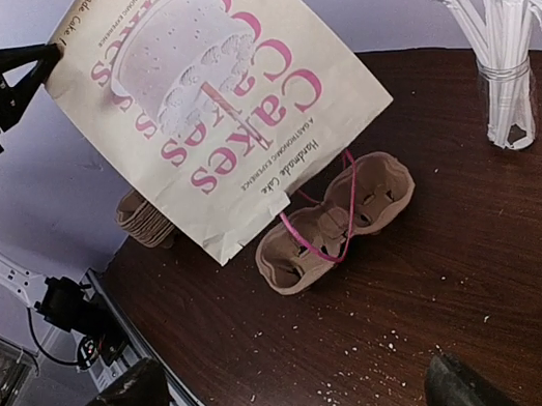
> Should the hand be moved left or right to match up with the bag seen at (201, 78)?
Left.
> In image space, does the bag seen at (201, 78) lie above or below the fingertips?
Above.
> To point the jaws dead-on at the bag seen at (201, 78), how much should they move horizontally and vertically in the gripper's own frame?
Left: 7.5 cm, then up: 6.5 cm.
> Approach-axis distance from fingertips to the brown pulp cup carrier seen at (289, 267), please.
Roughly 29.6 cm.
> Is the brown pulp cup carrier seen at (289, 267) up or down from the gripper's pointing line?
Down.
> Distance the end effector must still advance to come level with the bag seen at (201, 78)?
Roughly 22.5 cm.
